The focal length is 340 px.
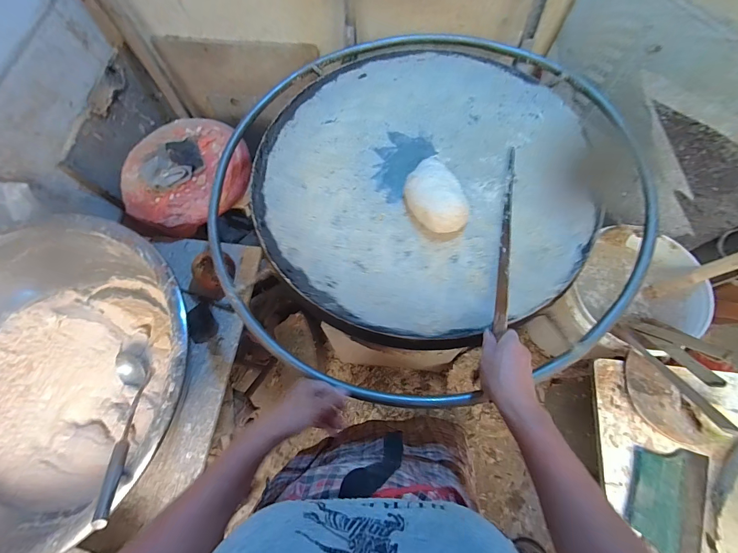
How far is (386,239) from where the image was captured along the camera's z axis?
58.1 cm

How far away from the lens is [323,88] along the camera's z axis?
2.387 feet

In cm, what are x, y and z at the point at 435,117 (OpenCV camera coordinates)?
(13.5, -32.2, 67.5)

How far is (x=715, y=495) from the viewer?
579 mm

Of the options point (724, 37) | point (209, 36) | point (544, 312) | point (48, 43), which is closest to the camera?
point (544, 312)

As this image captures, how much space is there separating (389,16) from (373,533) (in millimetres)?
1066

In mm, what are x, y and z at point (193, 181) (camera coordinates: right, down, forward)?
(-429, -232, 818)

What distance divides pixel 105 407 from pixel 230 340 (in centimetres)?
28.7

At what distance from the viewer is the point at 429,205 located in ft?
1.794

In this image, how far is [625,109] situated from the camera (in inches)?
31.81

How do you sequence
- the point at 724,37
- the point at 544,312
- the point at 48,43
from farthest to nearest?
the point at 48,43
the point at 724,37
the point at 544,312

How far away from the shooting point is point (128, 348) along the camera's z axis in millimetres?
723

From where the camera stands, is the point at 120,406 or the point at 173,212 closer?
the point at 120,406

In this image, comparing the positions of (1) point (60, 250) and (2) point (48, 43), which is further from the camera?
(2) point (48, 43)

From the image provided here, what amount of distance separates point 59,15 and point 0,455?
3.348 ft

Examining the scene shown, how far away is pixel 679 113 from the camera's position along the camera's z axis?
72.9cm

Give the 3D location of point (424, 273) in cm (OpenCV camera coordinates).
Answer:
(9.1, -0.5, 55.4)

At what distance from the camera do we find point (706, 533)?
55.8 cm

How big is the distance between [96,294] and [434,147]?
0.848 m

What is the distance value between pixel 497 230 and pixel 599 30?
0.603m

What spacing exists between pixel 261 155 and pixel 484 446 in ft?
3.946

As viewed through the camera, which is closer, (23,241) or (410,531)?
(410,531)

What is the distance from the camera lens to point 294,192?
63.2 cm
